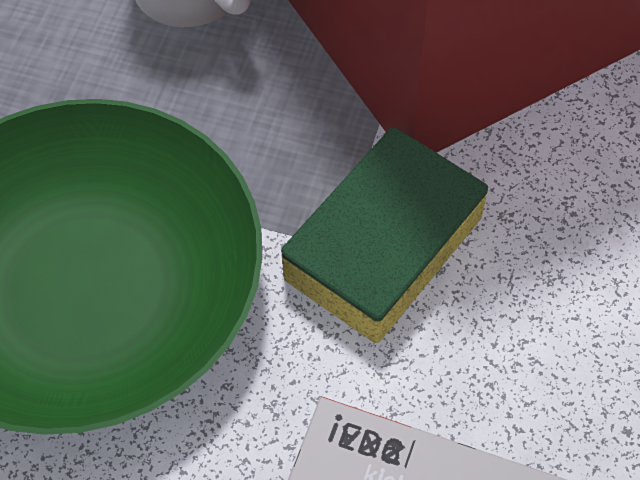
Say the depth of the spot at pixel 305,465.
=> about 51.6 cm
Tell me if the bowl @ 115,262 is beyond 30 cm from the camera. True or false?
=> true
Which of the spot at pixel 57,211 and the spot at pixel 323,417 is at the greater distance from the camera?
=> the spot at pixel 57,211
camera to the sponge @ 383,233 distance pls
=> about 60.7 cm
